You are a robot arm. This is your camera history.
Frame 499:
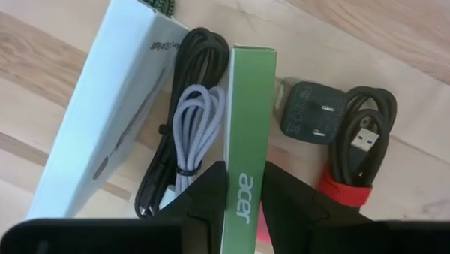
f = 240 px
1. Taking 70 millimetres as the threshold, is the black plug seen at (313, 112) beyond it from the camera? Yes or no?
yes
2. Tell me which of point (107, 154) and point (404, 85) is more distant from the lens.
Point (404, 85) is more distant.
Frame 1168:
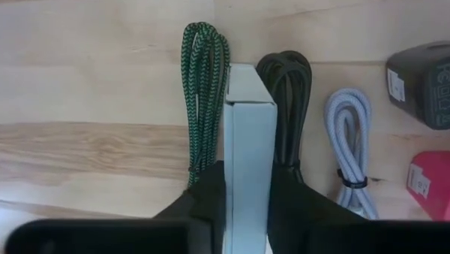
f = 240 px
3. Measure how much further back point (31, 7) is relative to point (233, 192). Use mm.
My estimate is 86 millimetres.
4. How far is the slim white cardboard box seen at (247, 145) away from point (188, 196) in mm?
It's about 23 millimetres.
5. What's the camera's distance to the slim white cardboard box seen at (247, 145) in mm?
The slim white cardboard box seen at (247, 145) sits about 72 millimetres away.
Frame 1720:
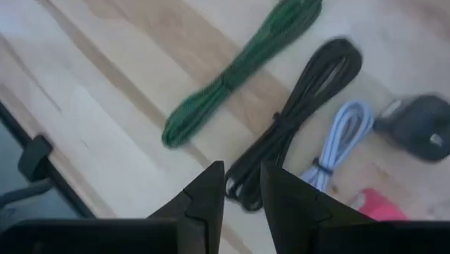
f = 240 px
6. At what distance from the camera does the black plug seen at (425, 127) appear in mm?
136 millimetres from the camera.
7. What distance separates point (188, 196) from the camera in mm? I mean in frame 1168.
Point (188, 196) sits about 71 millimetres away.
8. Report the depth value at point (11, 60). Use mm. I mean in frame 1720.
It's 287 millimetres away.
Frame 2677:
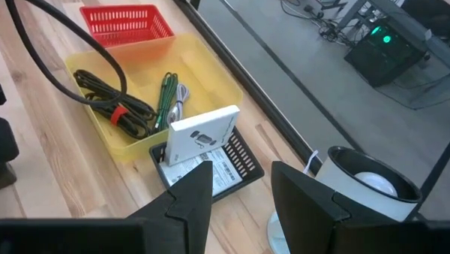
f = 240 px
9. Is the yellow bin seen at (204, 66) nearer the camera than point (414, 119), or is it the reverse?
That would be the yellow bin seen at (204, 66).
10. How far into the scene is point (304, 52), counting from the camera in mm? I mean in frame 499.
Approximately 162 millimetres.
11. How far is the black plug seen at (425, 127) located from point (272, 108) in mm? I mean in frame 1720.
Somewhere around 97 millimetres.
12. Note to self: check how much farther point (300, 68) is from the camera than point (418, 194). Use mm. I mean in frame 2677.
Depth difference is 2015 millimetres.
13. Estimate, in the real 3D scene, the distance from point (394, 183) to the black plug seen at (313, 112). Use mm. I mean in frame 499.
approx 109 millimetres
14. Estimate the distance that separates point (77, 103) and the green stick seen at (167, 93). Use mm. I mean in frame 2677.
The distance is about 156 millimetres.
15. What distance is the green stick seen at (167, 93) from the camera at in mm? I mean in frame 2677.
About 469 millimetres.
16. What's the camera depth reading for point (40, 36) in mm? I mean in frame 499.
Roughly 170 millimetres.
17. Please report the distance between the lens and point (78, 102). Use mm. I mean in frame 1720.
259 millimetres from the camera.
